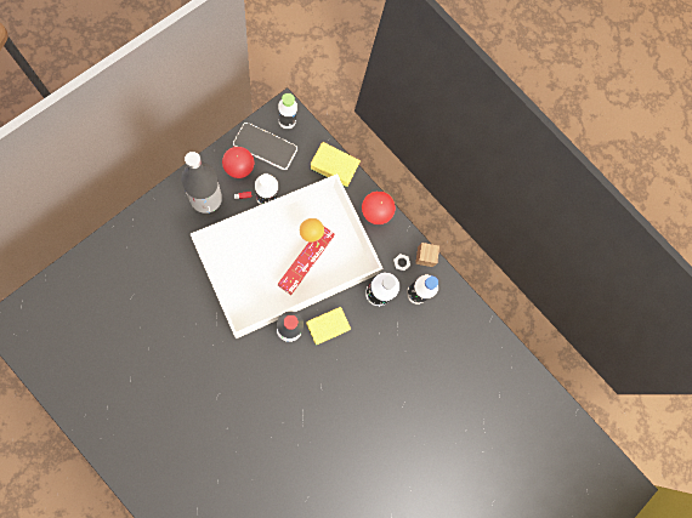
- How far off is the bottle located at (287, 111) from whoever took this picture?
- 5.1 ft or so.
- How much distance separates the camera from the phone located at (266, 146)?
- 5.3 ft or so.
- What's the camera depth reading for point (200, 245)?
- Close to 5.1 ft.
